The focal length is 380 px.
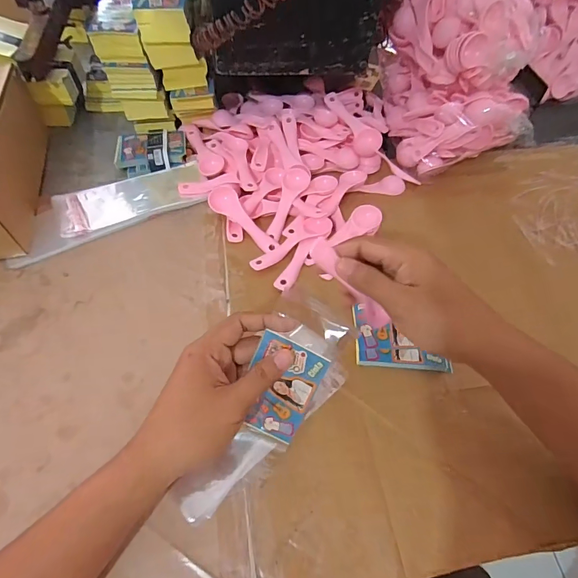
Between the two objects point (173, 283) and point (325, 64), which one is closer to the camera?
point (173, 283)

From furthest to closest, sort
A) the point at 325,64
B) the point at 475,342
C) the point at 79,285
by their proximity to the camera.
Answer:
the point at 325,64
the point at 79,285
the point at 475,342

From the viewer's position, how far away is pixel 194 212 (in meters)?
0.493

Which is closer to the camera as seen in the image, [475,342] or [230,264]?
[475,342]

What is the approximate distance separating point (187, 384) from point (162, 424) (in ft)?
0.106

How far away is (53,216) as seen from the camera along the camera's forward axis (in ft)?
1.532

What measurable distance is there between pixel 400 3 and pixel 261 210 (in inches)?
13.50

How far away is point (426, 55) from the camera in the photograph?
1.610 ft

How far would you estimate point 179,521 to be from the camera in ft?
1.011

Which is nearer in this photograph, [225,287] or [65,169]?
[225,287]

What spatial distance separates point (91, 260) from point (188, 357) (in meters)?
0.225

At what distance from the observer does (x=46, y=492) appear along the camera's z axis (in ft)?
1.038

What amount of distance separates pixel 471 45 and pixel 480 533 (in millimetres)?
510

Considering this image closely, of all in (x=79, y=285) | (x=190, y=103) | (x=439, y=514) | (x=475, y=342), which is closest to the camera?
(x=475, y=342)

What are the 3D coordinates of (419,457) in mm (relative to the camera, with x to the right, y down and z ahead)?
(121, 156, 351)

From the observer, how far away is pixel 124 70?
49.9 centimetres

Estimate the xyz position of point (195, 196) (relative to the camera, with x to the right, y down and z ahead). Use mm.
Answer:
(-124, -124, 502)

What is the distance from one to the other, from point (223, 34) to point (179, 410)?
1.360 feet

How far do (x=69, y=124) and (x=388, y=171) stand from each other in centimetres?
50.5

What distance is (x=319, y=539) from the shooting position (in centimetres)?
31.5

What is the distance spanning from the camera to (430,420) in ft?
1.207

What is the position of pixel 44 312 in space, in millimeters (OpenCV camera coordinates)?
(-260, 25, 399)

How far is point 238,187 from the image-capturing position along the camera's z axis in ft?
1.648
